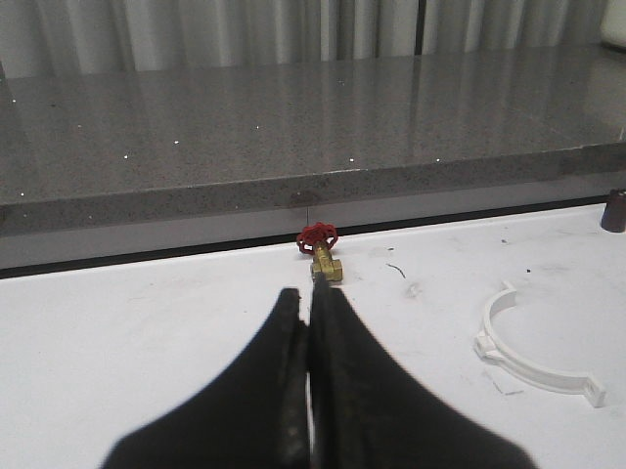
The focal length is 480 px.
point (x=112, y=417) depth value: 402 millimetres.
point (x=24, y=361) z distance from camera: 460 millimetres.
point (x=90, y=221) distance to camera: 567 millimetres.
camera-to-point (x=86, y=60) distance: 1055 millimetres.
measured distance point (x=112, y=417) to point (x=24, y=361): 125 millimetres.
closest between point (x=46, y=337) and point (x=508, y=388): Point (x=508, y=388).
